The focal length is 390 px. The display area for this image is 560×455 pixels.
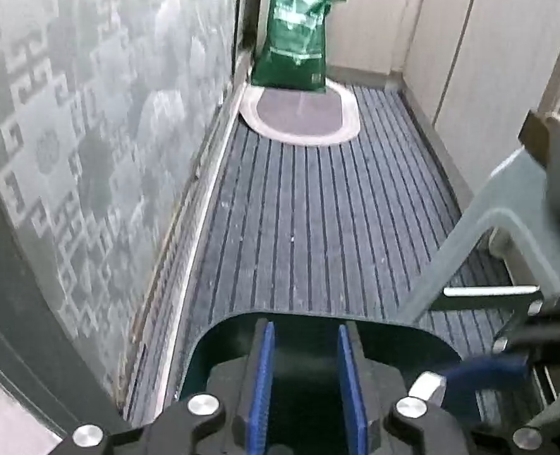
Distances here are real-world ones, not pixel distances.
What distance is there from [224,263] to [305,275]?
15.3 centimetres

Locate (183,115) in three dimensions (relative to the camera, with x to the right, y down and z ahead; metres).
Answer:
(-0.148, -0.170, 0.561)

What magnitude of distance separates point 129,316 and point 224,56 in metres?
0.656

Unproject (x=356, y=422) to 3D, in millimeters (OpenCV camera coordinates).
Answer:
(17, 44, 78)

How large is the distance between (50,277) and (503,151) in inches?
31.74

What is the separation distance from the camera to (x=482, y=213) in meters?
0.321

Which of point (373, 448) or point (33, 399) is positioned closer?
point (373, 448)

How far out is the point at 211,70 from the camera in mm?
720

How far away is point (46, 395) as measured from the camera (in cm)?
18.9

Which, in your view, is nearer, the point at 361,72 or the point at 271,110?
the point at 271,110

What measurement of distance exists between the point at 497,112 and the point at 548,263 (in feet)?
2.090

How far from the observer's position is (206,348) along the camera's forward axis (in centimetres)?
28.9

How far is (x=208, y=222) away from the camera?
76.9 centimetres

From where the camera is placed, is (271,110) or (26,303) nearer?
(26,303)

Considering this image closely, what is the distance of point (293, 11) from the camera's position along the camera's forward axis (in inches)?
47.06

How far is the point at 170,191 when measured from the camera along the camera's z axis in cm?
55.2

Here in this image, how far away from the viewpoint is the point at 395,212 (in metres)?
0.881

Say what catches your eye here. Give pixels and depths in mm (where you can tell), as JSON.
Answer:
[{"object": "striped dark mat", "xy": [322, 207], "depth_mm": 865}, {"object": "green bag", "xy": [299, 33], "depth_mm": 1224}, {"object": "frosted patterned glass door", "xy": [88, 68]}]
